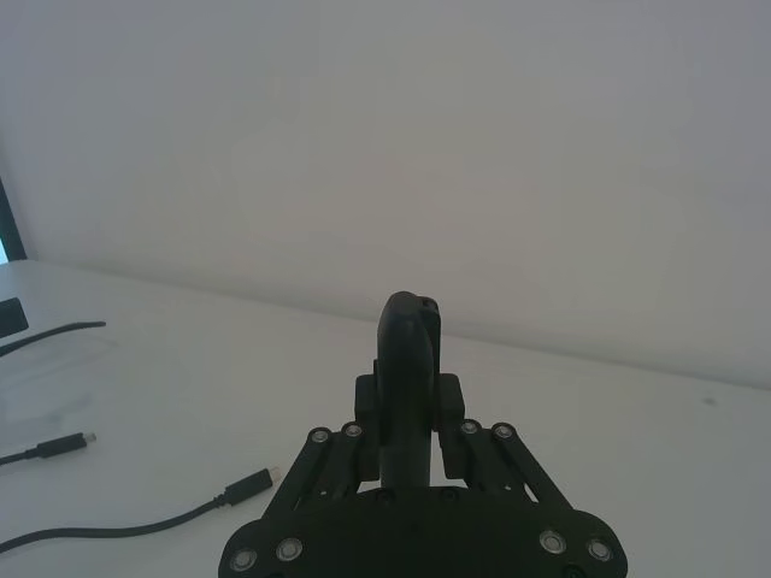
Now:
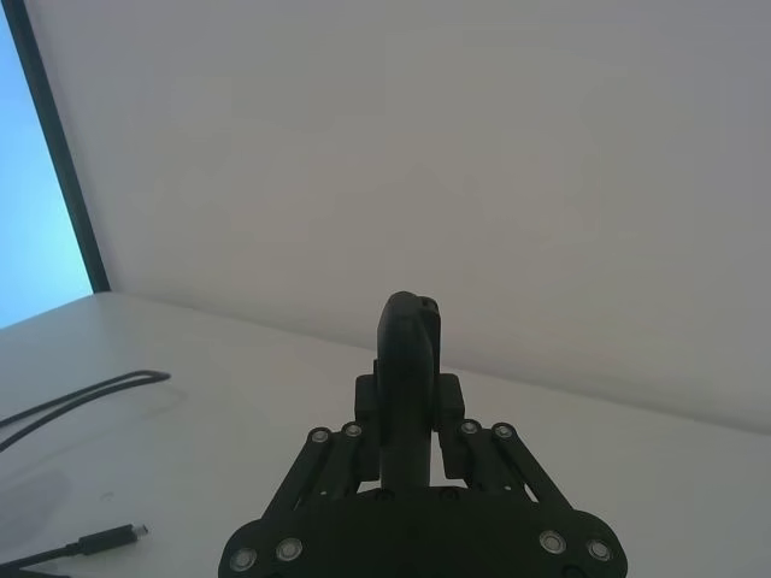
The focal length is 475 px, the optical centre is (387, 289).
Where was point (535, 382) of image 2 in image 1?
hidden
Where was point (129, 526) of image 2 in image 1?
[80, 434]
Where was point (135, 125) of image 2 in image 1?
[56, 98]
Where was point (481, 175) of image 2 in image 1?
[372, 159]
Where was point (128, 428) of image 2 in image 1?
[65, 371]
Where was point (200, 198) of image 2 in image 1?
[124, 170]
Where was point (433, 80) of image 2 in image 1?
[332, 79]
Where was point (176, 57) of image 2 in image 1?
[99, 37]
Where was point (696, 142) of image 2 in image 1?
[524, 142]
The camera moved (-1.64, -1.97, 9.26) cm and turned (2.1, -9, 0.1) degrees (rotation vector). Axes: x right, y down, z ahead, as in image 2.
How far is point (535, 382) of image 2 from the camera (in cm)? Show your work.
In image 1: hidden, so can't triangulate
Estimated depth ≈ 43.3 cm
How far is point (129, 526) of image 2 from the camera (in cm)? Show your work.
In image 1: (80, 434)
Lens distortion: small
With the camera's turn undone = (80, 434) rotated by (-2.1, 9, -0.1) degrees = (174, 441)
Disparity in y = 441 − 526 = -85 px
Pixels from centre = 441 − 289 = 152 px
Depth = (focal length × move down − pixels from centre × move ahead) ÷ disparity = (475 × (-1.97) − 152 × 9.26) ÷ (-85) = (-935.75 − 1407.52) ÷ (-85) = -2343.27 ÷ (-85) = 27.6 cm
